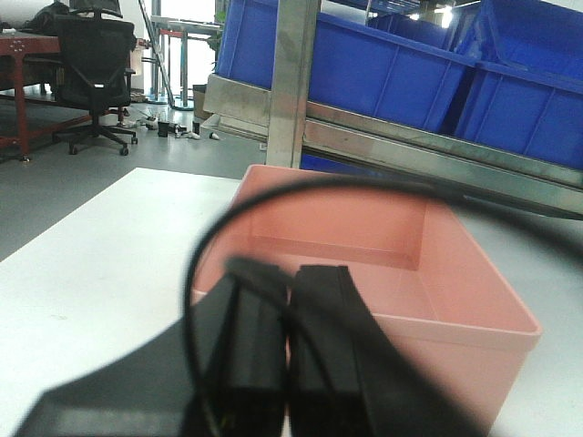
[request] Are the camera and the surface at column 29, row 370 less than 90 cm apart? Reply YES or NO.
[reply] YES.
[request] Ranking the pink bin near column 436, row 360 and the surface at column 573, row 328 by distance from the camera, which comes out farther?
[reply] The surface at column 573, row 328.
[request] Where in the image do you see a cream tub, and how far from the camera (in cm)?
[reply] Cream tub not found.
[request] Give a pixel on the white tabletop, and its distance along the optical axis in cm.
[reply] column 100, row 247, 53.7 cm
